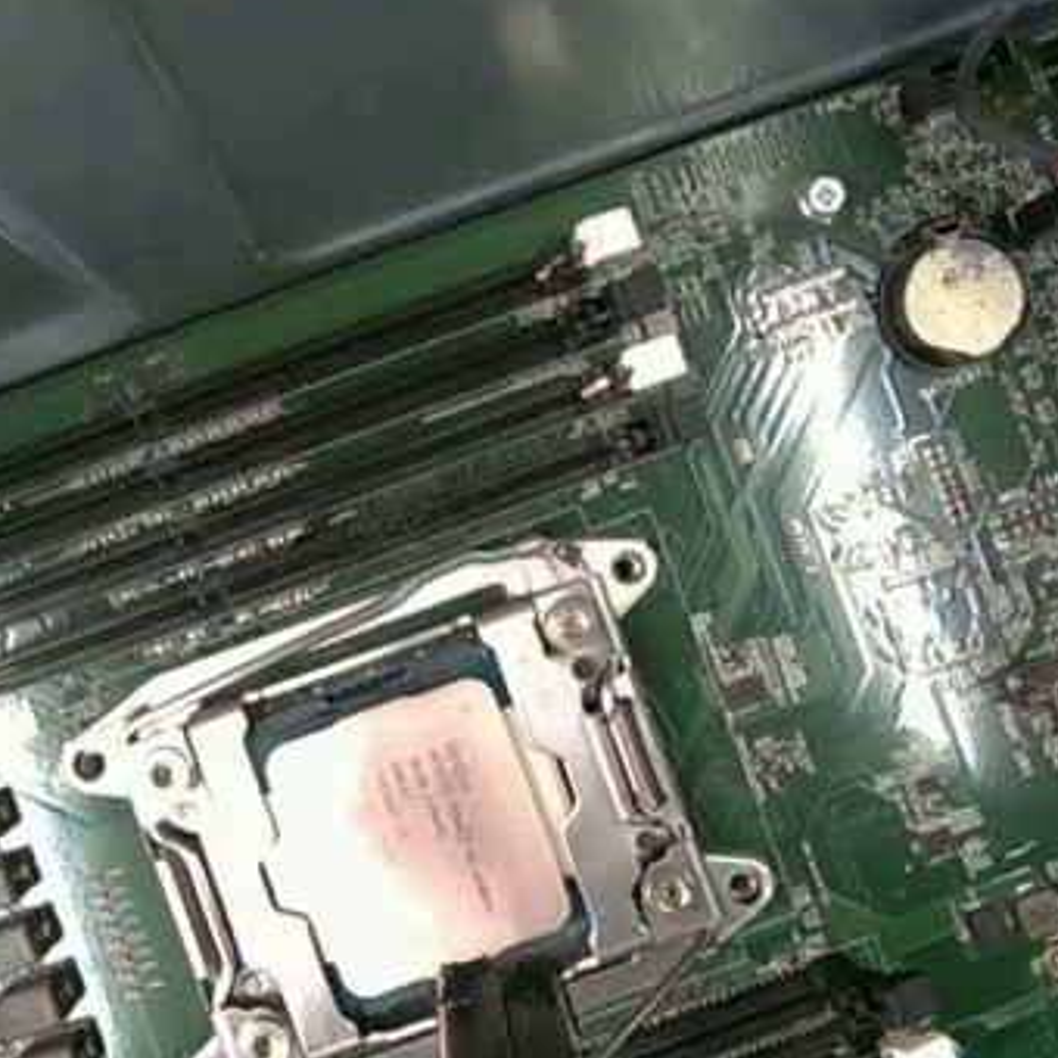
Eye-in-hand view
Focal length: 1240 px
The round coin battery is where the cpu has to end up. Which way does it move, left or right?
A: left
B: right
B: right
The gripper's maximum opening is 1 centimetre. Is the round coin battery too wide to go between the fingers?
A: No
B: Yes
B: Yes
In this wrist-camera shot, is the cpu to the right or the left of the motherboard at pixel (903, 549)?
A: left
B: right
A: left
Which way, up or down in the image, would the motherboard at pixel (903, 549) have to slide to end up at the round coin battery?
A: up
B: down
A: up
